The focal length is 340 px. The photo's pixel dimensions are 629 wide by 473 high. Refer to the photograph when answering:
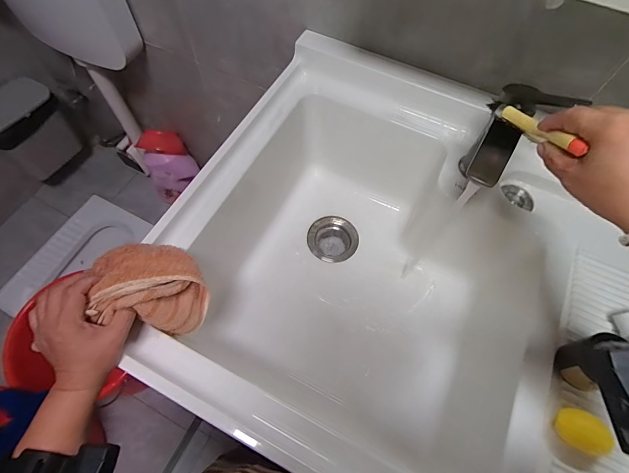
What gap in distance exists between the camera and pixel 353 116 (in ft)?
2.294

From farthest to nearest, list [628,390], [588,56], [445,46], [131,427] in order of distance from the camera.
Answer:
[131,427], [445,46], [588,56], [628,390]

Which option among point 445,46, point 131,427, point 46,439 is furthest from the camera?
point 131,427

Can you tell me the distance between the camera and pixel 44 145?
1258 millimetres

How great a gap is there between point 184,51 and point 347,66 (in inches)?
18.67

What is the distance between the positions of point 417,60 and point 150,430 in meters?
1.278

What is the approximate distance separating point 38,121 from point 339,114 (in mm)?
1141

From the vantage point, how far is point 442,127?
61.4 centimetres

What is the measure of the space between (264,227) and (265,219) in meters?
0.019

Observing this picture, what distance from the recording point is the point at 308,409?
55.2 cm

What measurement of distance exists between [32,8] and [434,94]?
3.408ft

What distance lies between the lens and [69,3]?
80.6 centimetres

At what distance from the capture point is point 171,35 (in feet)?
2.720

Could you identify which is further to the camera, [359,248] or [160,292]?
[359,248]

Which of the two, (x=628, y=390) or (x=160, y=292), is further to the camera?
(x=160, y=292)

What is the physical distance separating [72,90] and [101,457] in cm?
133.7

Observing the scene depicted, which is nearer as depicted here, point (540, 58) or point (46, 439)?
point (46, 439)

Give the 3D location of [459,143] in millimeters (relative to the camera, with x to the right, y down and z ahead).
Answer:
(253, -162, 587)

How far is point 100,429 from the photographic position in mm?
1033

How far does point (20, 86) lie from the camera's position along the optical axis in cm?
114.5

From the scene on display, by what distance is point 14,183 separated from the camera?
125.9cm

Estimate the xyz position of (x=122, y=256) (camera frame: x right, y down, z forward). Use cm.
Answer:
(-23.3, 2.4, 41.0)

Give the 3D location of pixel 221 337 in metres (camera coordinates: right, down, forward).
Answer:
(-0.162, 0.177, 0.589)
